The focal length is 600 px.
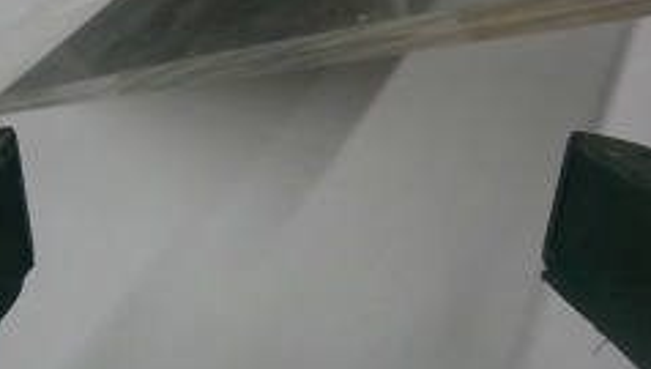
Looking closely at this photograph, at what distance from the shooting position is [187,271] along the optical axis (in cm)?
17.8

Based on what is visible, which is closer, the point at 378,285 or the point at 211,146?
the point at 378,285

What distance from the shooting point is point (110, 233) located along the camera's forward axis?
191 millimetres

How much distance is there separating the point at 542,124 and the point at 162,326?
14.2 cm

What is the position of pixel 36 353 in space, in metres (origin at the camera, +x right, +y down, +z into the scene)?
(-0.083, 0.049, 0.161)

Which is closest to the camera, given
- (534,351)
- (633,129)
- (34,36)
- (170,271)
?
(534,351)

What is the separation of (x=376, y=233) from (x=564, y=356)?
5.9cm

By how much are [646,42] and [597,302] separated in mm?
183

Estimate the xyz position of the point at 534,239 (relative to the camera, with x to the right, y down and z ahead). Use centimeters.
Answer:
(5.9, 1.6, 17.9)

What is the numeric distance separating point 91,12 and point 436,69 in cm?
18.1

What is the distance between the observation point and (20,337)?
164 mm

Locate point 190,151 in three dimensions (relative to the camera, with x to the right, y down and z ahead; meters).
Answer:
(-0.051, -0.012, 0.217)

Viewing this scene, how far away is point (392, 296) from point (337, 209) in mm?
36

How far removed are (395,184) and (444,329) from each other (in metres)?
0.054

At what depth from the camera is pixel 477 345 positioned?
6.14 inches

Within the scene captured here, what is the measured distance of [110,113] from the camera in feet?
0.777

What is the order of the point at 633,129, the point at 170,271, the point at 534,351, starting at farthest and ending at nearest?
the point at 633,129 → the point at 170,271 → the point at 534,351

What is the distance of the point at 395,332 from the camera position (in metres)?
0.160

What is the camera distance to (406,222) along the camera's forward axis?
18.6 cm

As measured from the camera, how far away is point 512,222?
18.3 cm

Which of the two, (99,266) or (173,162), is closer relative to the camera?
(99,266)

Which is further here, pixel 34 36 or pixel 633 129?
pixel 34 36

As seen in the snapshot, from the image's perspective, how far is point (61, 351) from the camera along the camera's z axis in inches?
6.35
